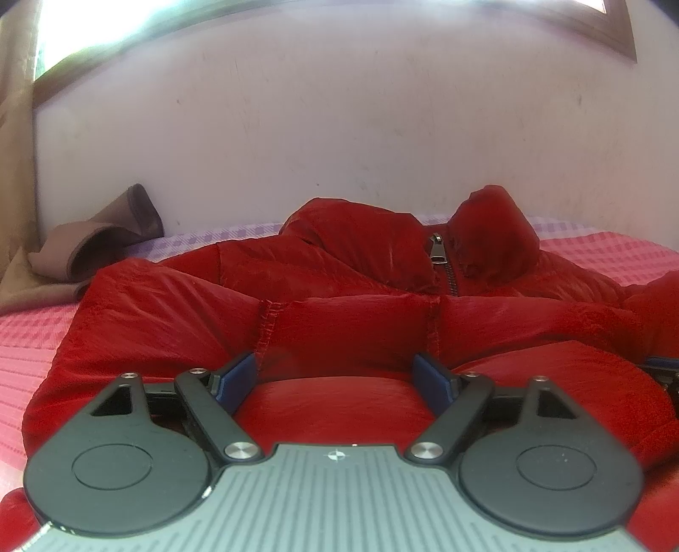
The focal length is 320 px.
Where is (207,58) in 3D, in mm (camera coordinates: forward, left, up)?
(314, 180, 315)

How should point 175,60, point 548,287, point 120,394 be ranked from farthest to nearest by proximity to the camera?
point 175,60 > point 548,287 > point 120,394

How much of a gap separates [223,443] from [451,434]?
5.4 centimetres

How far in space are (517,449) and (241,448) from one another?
6.2 centimetres

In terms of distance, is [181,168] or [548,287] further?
[181,168]

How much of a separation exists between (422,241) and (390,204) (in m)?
0.21

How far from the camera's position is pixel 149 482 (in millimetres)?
45

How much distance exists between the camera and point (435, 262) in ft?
0.75

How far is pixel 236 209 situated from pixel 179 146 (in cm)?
13.4

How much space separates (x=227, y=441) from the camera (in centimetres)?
6.4

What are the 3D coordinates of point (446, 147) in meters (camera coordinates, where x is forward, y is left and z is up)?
(0.382, -0.143, 0.195)

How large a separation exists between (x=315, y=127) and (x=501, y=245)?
290 millimetres

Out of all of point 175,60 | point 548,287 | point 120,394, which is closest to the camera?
point 120,394

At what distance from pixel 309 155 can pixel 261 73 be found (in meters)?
0.14

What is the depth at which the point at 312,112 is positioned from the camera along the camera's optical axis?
370 millimetres

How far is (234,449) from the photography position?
6.2 cm

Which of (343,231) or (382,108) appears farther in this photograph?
(382,108)

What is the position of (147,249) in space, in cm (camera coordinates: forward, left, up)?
(40.5, 28.7, 6.2)

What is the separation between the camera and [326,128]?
0.38 meters

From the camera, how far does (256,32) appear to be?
0.984 ft

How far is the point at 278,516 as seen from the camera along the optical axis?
44mm

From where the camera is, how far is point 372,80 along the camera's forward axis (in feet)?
1.14
